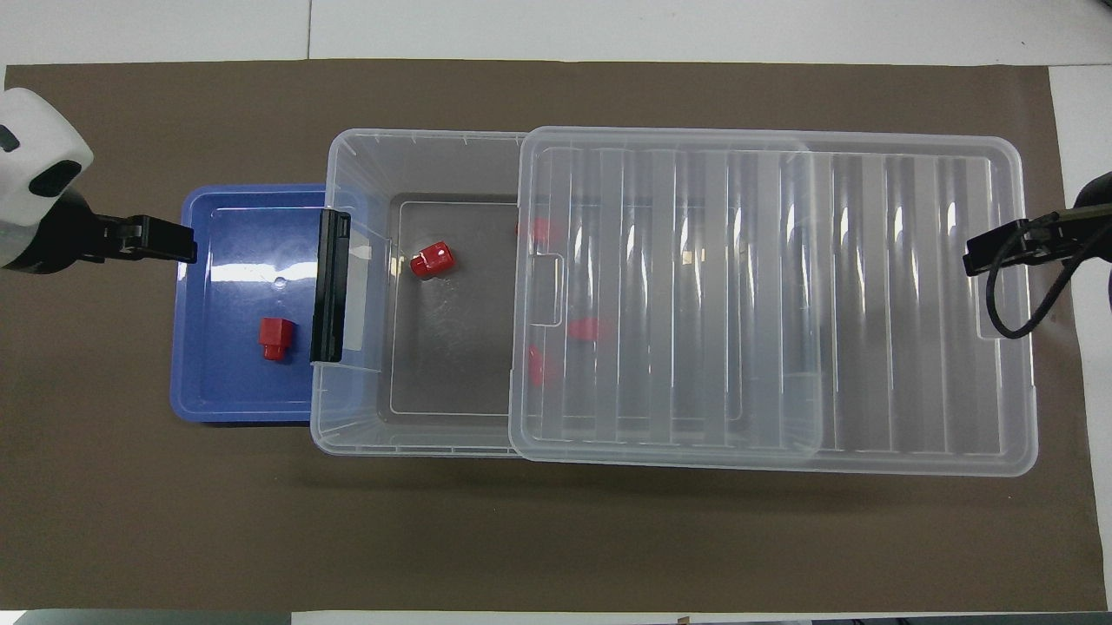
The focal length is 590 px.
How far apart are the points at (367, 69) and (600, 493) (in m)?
0.712
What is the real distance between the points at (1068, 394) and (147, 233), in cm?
113.0
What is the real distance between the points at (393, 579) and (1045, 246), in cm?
81.7
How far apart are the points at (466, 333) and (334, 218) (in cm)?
24.5
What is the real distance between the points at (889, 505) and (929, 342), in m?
0.282
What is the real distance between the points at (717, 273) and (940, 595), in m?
0.565
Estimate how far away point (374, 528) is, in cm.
82.0
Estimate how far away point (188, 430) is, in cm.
83.6
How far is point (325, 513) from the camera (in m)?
0.819
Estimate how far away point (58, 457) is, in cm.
84.1
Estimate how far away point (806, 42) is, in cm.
90.4
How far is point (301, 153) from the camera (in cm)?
88.0
